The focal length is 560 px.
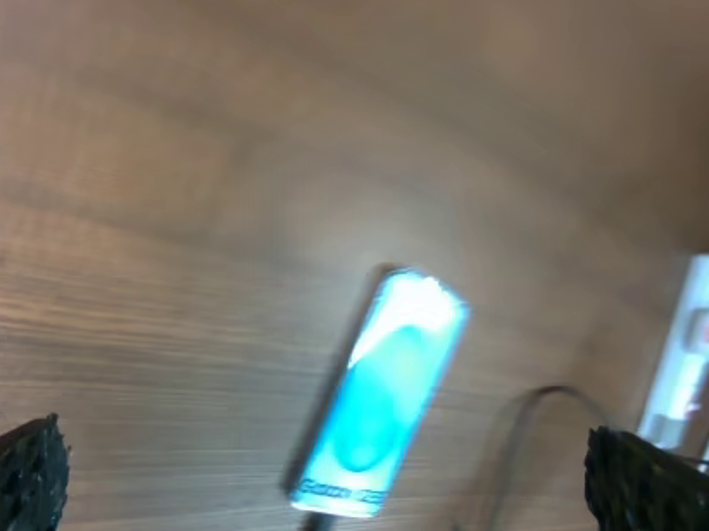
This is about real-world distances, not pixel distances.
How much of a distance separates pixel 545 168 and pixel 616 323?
0.625ft

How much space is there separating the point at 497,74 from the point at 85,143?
24.5cm

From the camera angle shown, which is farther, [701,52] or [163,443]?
[701,52]

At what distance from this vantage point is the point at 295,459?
1.020ft

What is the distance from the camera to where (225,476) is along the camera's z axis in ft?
0.934

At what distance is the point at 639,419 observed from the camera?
57.8 cm

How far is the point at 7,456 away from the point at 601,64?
442mm

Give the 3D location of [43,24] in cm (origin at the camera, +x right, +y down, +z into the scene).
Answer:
(-11.3, -8.8, 19.8)

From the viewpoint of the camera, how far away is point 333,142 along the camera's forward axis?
0.284 m

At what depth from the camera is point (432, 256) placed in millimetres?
343

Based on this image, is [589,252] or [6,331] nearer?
[6,331]

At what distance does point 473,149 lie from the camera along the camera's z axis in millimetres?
347

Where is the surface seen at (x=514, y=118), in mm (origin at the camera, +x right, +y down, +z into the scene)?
(104, -96, 365)

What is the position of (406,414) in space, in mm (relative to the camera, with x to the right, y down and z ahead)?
(31, 91, 345)

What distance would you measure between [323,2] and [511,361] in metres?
0.281

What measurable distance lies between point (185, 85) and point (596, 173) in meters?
0.328

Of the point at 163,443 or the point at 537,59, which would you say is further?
the point at 537,59

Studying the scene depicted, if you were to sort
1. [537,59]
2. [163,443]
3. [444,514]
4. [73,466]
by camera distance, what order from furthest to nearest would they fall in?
[444,514] > [537,59] > [163,443] > [73,466]

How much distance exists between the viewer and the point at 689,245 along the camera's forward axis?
56.4 centimetres

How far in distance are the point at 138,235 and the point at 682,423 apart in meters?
0.577

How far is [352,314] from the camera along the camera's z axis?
0.314 metres

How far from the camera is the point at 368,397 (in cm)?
32.4

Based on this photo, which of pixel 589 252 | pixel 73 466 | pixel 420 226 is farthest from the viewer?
pixel 589 252
